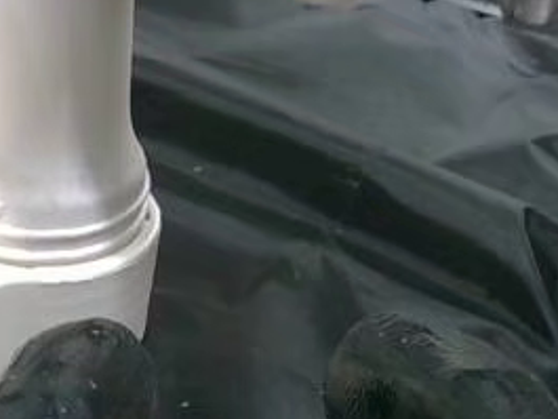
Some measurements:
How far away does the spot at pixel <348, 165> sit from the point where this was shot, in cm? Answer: 33.7 centimetres.
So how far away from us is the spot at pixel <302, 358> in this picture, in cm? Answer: 23.1 centimetres.
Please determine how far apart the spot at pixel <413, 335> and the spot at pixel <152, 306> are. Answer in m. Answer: 0.161 metres.
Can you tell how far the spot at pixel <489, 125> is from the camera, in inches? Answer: 15.7 inches.
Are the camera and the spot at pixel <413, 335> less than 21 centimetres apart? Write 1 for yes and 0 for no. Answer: 1
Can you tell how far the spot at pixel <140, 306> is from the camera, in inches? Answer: 8.7 inches.
